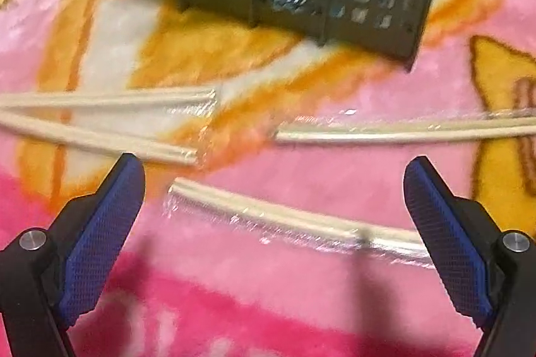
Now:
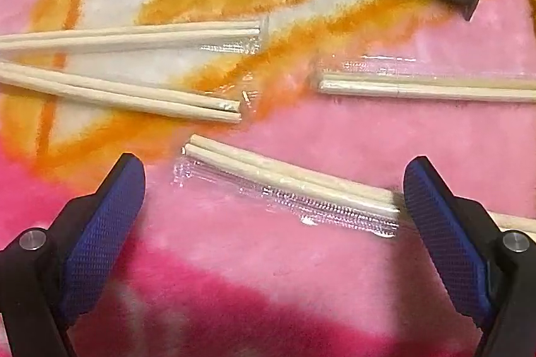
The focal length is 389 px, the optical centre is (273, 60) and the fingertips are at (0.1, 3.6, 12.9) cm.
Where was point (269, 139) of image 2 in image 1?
[235, 178]
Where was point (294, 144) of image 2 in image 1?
[255, 182]
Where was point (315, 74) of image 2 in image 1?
[274, 127]
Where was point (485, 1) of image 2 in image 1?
[427, 52]
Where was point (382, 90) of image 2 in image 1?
[329, 138]
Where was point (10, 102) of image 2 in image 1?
[25, 150]
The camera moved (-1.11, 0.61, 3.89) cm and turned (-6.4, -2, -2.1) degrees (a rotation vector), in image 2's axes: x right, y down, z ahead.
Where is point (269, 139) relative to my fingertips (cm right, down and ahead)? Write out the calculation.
In image 1: (235, 178)
Lens distortion: too large to triangulate
Estimated depth ≈ 13.8 cm
Right of the camera = (x - centre x) × depth / focal length = (269 - 273) × 13.8 / 389 = -0.1 cm
Down from the camera = (y - centre y) × depth / focal length = (139 - 60) × 13.8 / 389 = 2.8 cm
Offset = (right, down, depth) - fingertips = (-0.1, 2.8, 13.8) - (0.1, 3.6, 12.9) = (-0.2, -0.8, 0.9) cm
Would closing now pinch that exact spot? maybe
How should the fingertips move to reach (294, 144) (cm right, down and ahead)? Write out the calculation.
In image 1: (255, 182)
Lens distortion: small
Corrected for the turn = (255, 182) rotated by (6.4, 2, 2.1) degrees = (265, 135)
Disparity in x = 265 - 294 = -29 px
Pixels from centre = 265 - 273 = -8 px
Depth = (focal length × move right - pixels from centre × move ahead) / disparity = (389 × (-1.11) - (-8) × 3.89) / (-29) = (-431.79 - (-31.12)) / (-29) = -400.67 / (-29) = 13.8 cm
Right of the camera = (x - centre x) × depth / focal length = (294 - 273) × 13.8 / 389 = 0.7 cm
Down from the camera = (y - centre y) × depth / focal length = (144 - 60) × 13.8 / 389 = 3.0 cm
Offset = (right, down, depth) - fingertips = (0.7, 3.0, 13.8) - (0.1, 3.6, 12.9) = (0.6, -0.6, 0.9) cm
Would closing now pinch that exact spot? maybe
